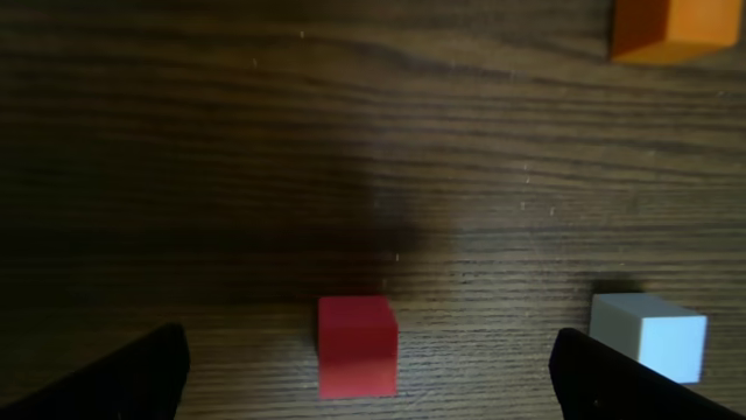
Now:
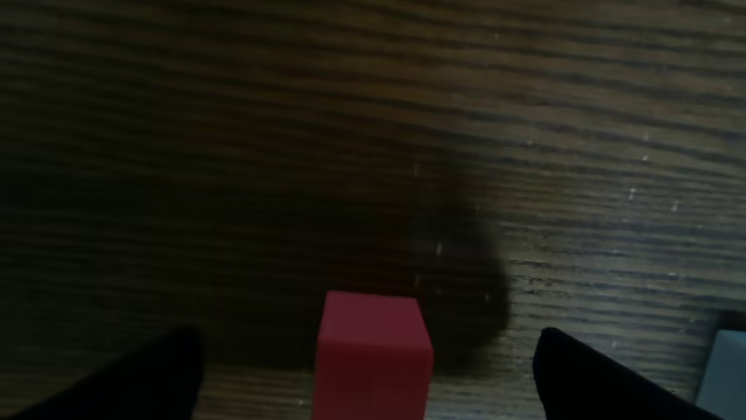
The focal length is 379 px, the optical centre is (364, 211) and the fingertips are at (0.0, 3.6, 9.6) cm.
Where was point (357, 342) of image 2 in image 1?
[346, 325]
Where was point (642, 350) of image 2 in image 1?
[547, 315]
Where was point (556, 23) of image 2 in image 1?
[458, 99]
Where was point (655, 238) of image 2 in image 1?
[543, 235]
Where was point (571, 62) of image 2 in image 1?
[471, 122]
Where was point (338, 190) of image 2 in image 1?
[322, 222]
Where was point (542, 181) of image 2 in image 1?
[462, 203]
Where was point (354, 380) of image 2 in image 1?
[347, 352]
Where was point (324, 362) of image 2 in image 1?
[325, 341]
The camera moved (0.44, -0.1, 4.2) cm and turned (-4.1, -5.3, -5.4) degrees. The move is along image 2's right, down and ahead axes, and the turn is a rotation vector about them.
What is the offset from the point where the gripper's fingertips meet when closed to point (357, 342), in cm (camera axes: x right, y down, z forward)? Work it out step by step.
Match in image 1: (346, 325)
Lens distortion: small
With the camera's turn undone = (346, 325) rotated by (4.1, 5.3, 5.4) degrees = (372, 295)
Disparity in y = 295 - 342 = -47 px
Pixels from centre = 295 - 211 = 84 px
Depth = (focal length * move down - pixels from centre * move ahead) / disparity = (379 * (-0.1) - 84 * 4.2) / (-47) = (-37.9 - 352.8) / (-47) = -390.7 / (-47) = 8.3 cm
Right of the camera = (x - centre x) * depth / focal length = (357 - 364) * 8.3 / 379 = -0.2 cm
Down from the camera = (y - centre y) * depth / focal length = (342 - 211) * 8.3 / 379 = 2.9 cm
Offset = (right, down, depth) - fingertips = (-0.2, 2.9, 8.3) - (0.0, 3.6, 9.6) = (-0.2, -0.7, -1.3) cm
Between the fingers? maybe
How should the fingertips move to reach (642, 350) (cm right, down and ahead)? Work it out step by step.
Match in image 1: (547, 315)
Lens distortion: small
With the camera's turn undone = (547, 315) rotated by (4.1, 5.3, 5.4) degrees = (578, 310)
Disparity in x = 578 - 642 = -64 px
Pixels from centre = 578 - 364 = 214 px
Depth = (focal length * move right - pixels from centre * move ahead) / disparity = (379 * 0.44 - 214 * 4.2) / (-64) = (166.76 - 898.8) / (-64) = -732.04 / (-64) = 11.4 cm
Right of the camera = (x - centre x) * depth / focal length = (642 - 364) * 11.4 / 379 = 8.4 cm
Down from the camera = (y - centre y) * depth / focal length = (350 - 211) * 11.4 / 379 = 4.2 cm
Offset = (right, down, depth) - fingertips = (8.4, 4.2, 11.4) - (0.0, 3.6, 9.6) = (8.4, 0.6, 1.8) cm
Between the fingers? no
